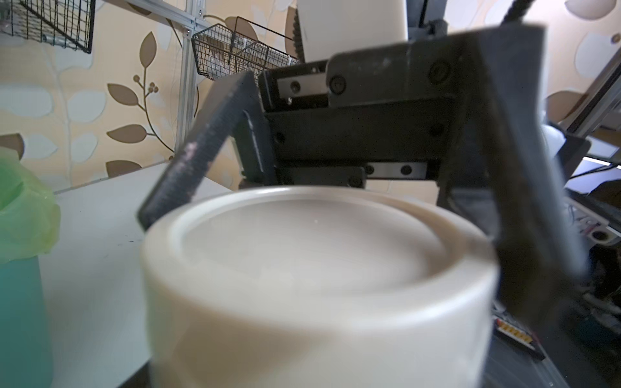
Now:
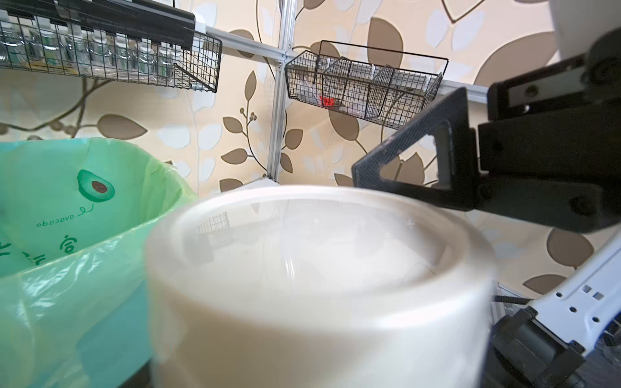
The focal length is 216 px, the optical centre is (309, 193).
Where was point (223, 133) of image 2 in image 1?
[108, 103]
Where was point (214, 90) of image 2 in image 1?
[87, 50]
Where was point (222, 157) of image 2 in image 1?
[109, 133]
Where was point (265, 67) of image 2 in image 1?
[168, 30]
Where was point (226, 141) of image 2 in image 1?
[114, 114]
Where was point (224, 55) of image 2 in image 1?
[105, 5]
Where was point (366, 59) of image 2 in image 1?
[283, 49]
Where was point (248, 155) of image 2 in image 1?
[148, 133]
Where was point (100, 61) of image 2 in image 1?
out of view
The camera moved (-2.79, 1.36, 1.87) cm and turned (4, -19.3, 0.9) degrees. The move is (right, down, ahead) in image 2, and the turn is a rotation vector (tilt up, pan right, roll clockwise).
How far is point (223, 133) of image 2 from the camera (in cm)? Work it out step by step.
Same point in image 1: (108, 103)
Lens distortion: small
With the camera's turn undone = (108, 103) rotated by (-4, 19.3, -0.9) degrees = (216, 138)
Disparity in x = 216 - 223 = -7 px, too small to triangulate
Estimated depth ≈ 66.1 cm
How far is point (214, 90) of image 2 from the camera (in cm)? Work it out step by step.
Same point in image 1: (87, 50)
Lens distortion: small, but non-square pixels can throw off triangulation
Estimated depth ≈ 41.6 cm
